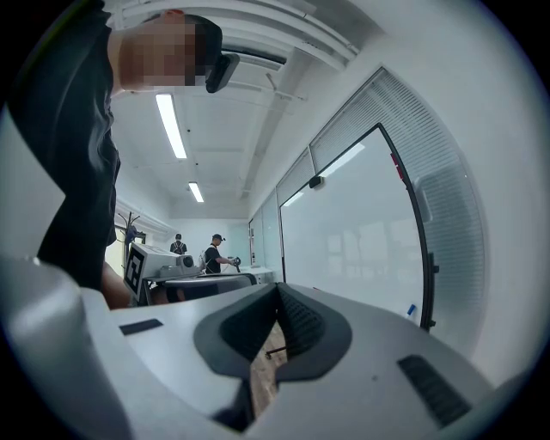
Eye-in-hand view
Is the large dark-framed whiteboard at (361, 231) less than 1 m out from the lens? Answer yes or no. yes
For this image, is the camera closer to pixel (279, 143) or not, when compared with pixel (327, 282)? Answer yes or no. no
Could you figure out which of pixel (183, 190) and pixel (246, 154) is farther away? pixel (183, 190)
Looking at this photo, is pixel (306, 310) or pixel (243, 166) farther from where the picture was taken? pixel (243, 166)
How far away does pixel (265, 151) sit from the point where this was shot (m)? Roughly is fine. 2.9
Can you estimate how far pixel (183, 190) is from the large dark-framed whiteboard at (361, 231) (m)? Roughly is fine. 5.2
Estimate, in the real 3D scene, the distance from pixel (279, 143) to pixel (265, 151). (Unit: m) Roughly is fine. 0.9
